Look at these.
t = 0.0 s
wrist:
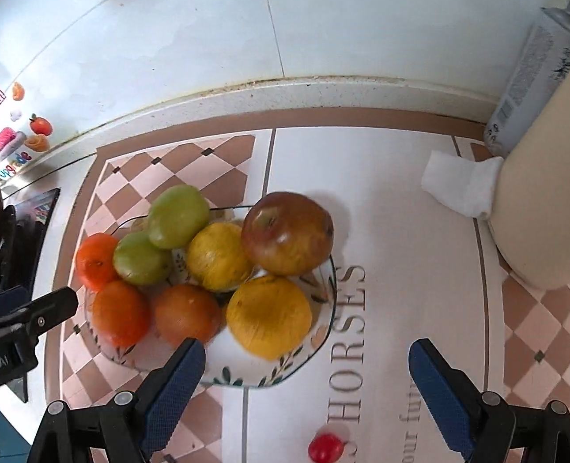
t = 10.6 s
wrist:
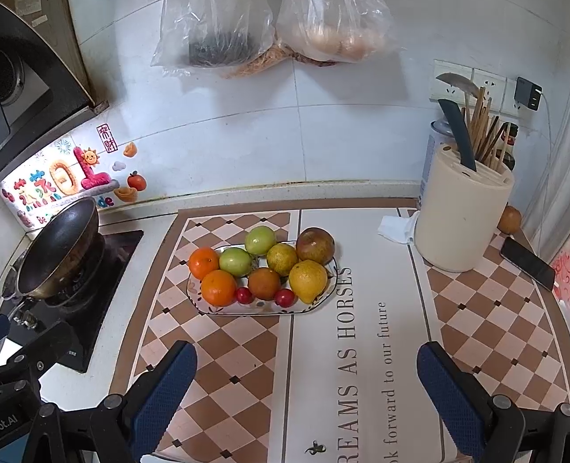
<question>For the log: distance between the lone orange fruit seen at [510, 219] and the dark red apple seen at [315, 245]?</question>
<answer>Around 18.2 inches</answer>
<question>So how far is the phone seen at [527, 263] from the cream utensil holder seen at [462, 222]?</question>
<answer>Around 9.9 inches</answer>
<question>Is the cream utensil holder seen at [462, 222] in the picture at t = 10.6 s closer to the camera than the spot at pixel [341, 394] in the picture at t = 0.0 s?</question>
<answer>Nope</answer>
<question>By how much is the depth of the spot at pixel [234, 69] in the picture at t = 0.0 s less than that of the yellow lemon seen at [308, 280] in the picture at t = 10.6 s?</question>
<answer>4.9 inches</answer>
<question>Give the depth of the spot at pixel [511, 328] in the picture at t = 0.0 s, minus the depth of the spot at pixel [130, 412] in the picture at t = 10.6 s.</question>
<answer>4.9 inches</answer>
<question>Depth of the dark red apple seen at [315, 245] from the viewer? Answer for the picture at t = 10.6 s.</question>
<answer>Around 17.4 inches</answer>
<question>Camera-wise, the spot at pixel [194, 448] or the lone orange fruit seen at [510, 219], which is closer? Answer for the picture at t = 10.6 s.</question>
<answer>The spot at pixel [194, 448]</answer>
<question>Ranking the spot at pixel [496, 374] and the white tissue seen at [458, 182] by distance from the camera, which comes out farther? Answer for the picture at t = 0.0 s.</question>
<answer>The white tissue seen at [458, 182]</answer>
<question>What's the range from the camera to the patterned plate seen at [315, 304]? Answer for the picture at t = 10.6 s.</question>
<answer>Around 16.6 inches</answer>
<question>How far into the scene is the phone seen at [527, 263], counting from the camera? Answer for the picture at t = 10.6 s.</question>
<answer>Around 16.2 inches</answer>
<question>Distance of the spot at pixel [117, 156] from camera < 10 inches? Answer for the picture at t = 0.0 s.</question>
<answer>Nope</answer>
